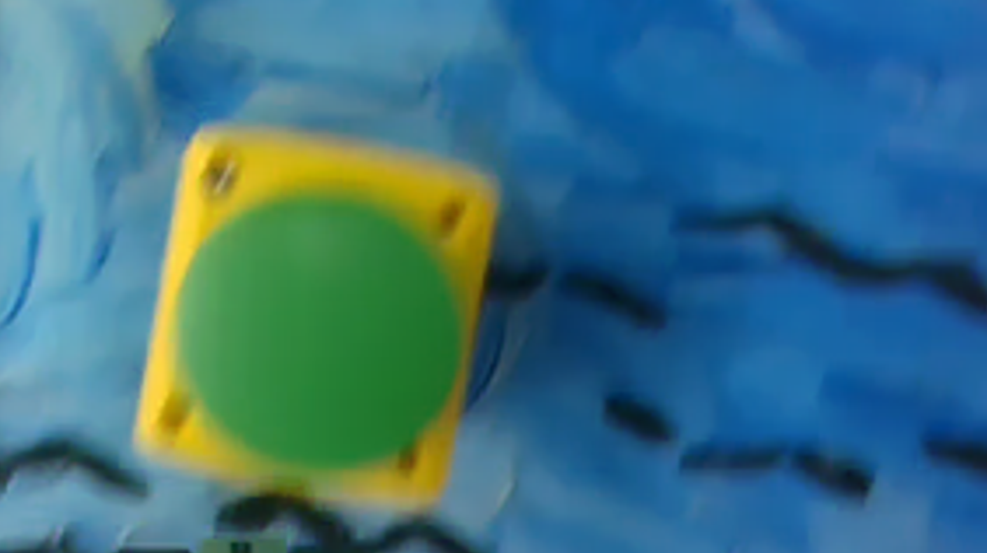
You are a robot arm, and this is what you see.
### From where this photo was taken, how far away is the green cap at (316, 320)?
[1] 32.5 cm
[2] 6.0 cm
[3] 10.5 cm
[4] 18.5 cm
[1] 32.5 cm

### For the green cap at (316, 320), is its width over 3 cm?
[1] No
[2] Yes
[2] Yes

